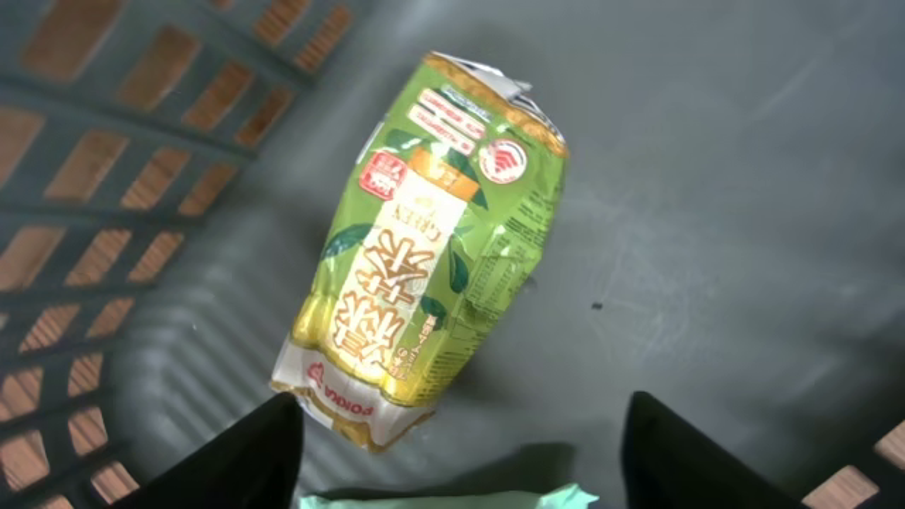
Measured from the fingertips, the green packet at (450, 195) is 7.6 centimetres away.
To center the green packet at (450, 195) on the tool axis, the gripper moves 0.1 centimetres left and 2.4 centimetres up.
